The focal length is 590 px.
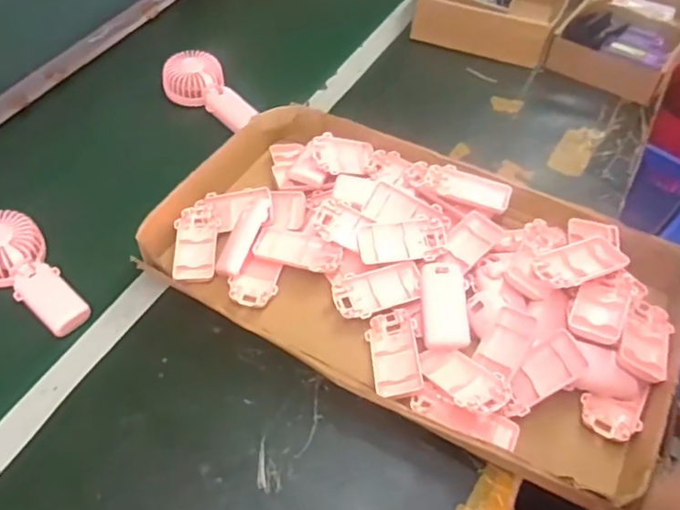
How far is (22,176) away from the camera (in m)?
0.830

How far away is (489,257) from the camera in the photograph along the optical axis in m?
0.643

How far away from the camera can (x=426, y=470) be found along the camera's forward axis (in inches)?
20.91

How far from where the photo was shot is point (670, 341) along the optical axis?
60.3 centimetres

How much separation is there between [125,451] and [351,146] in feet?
1.446

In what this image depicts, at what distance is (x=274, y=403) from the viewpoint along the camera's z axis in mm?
557

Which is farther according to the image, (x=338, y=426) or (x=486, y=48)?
(x=486, y=48)

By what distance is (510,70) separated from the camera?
3.108 ft

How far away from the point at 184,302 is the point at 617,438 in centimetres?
43.3

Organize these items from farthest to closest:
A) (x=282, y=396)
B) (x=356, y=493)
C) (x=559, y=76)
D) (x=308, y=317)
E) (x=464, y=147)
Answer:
(x=559, y=76) > (x=464, y=147) > (x=308, y=317) > (x=282, y=396) > (x=356, y=493)

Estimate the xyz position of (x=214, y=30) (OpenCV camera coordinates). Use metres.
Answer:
(-0.272, -0.476, 1.253)

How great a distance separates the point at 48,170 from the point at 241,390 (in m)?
0.534

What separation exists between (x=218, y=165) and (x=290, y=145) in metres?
0.111

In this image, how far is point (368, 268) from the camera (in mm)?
635

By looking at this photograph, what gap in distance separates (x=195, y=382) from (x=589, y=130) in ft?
2.094

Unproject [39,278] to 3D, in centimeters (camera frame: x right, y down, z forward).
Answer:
(-33.5, 2.7, 62.9)

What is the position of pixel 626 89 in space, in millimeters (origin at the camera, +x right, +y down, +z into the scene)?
(402, -235, 895)

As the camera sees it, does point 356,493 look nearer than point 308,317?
Yes

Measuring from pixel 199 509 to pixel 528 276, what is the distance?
0.387m

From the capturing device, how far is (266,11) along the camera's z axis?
1.249m

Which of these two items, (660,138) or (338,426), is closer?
(338,426)

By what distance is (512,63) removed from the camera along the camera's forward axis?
94.2cm

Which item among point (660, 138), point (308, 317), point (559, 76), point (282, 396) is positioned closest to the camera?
point (282, 396)
